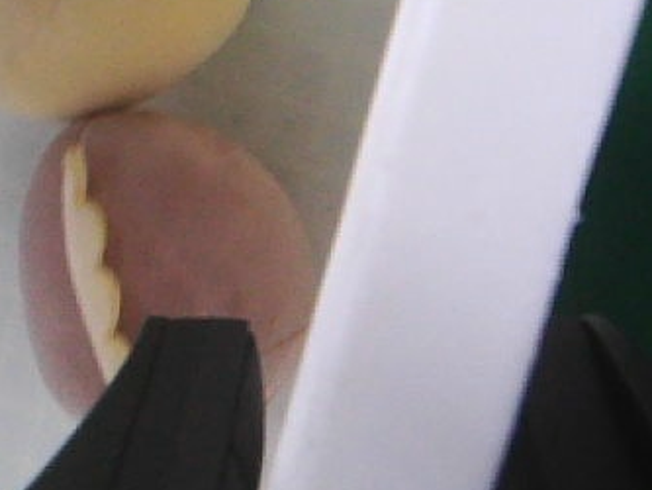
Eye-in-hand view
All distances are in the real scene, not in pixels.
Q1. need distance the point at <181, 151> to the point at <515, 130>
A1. About 0.17m.

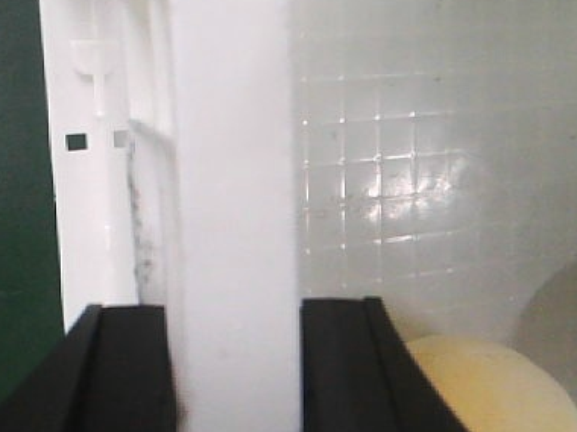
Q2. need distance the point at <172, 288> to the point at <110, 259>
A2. About 0.23m.

